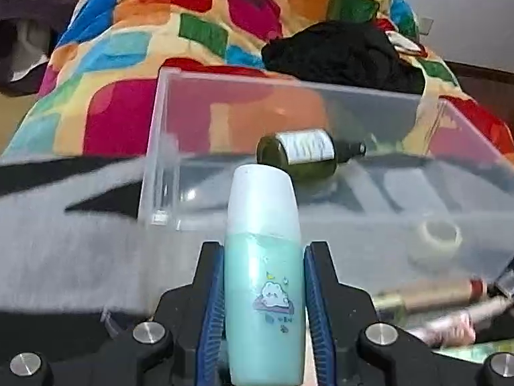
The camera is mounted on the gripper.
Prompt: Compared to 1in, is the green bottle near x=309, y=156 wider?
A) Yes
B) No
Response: A

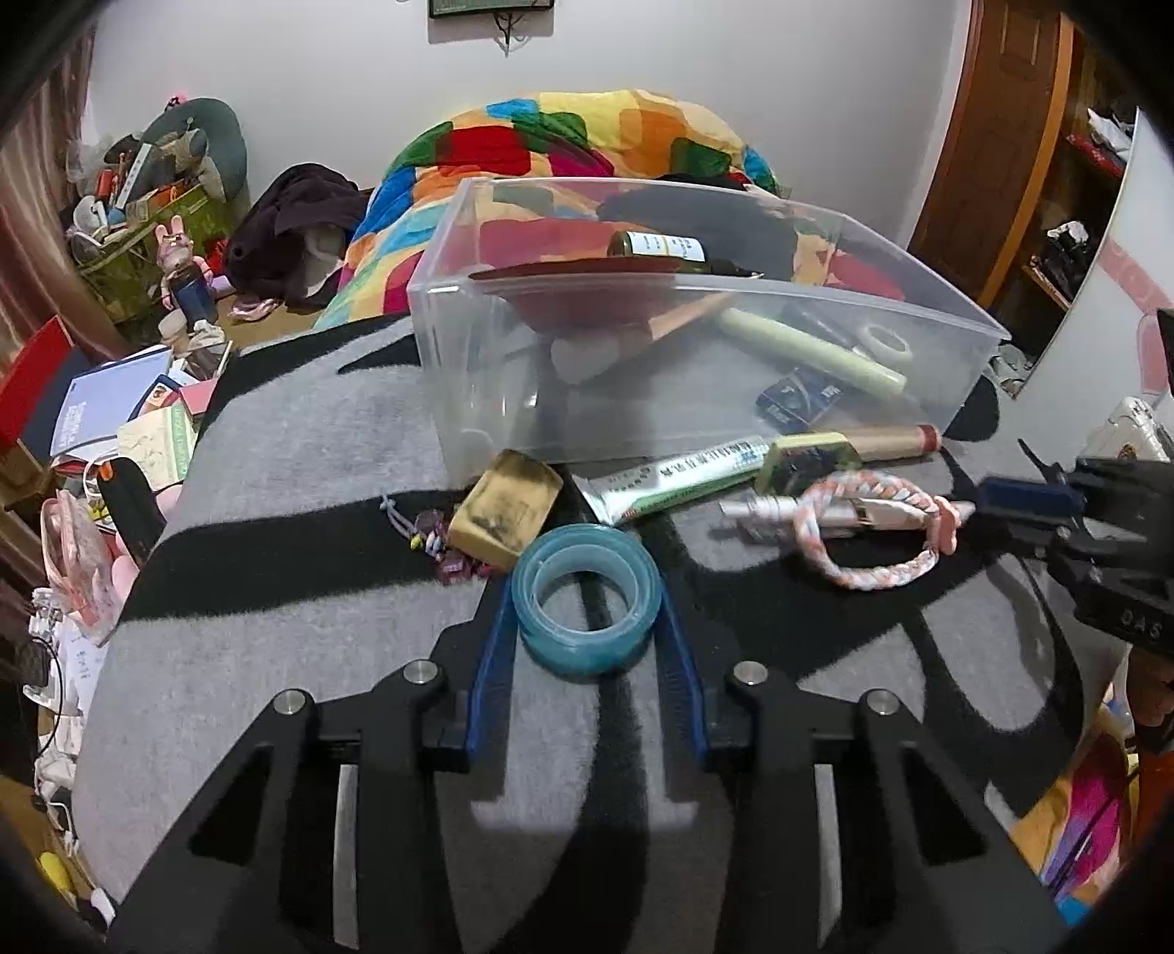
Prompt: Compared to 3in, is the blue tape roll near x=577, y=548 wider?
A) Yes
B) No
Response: B

